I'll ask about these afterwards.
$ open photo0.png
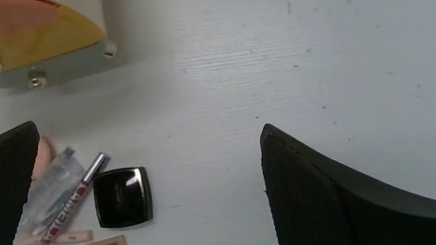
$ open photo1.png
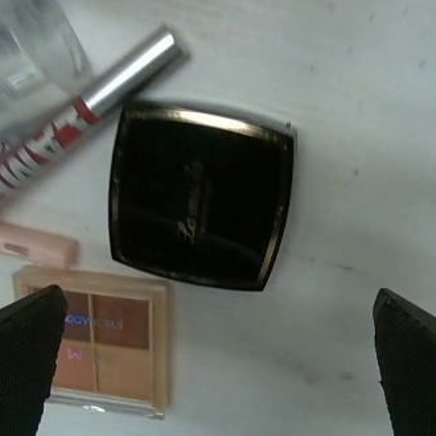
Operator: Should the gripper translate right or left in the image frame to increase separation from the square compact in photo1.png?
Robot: right
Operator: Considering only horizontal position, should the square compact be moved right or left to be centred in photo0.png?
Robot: right
